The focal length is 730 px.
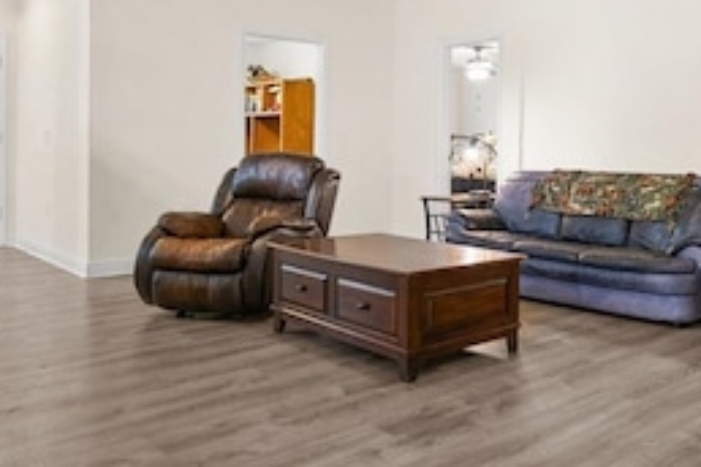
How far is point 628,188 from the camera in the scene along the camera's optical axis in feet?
15.7

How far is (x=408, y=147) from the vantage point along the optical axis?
296 inches

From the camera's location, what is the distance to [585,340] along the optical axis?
12.8ft

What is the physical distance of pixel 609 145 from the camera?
5.57 metres

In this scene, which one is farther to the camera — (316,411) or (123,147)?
(123,147)

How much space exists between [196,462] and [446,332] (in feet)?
4.13

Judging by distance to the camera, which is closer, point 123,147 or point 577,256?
point 577,256

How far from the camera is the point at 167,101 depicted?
652 cm

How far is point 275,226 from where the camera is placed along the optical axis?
4729 millimetres

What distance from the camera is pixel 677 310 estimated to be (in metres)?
4.04

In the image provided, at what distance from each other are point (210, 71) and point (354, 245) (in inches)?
122

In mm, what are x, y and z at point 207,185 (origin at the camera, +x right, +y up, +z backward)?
(-1148, 451, -6806)

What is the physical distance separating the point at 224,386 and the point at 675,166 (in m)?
3.54

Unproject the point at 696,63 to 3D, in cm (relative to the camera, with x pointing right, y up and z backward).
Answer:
(252, 123, -485)

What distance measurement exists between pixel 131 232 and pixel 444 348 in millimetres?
3710

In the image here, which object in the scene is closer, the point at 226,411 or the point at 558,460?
the point at 558,460

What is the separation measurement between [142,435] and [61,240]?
14.1ft

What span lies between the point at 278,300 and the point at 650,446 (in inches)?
90.6

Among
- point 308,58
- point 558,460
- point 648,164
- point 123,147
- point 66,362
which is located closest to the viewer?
point 558,460

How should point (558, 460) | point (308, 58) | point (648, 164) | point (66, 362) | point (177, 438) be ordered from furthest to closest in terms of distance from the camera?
point (308, 58), point (648, 164), point (66, 362), point (177, 438), point (558, 460)

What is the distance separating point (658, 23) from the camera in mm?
5075

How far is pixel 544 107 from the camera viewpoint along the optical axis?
6.07m

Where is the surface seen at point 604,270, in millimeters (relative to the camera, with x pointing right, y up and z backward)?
(1571, -231, -4340)
